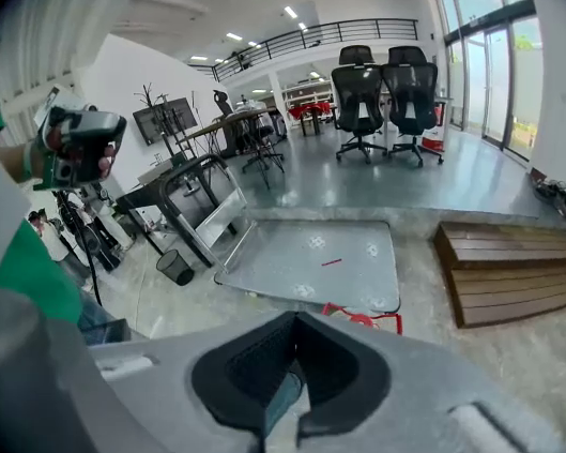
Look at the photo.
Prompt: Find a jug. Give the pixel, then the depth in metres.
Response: Not in the image

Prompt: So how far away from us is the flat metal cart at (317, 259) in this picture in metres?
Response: Approximately 0.929 m

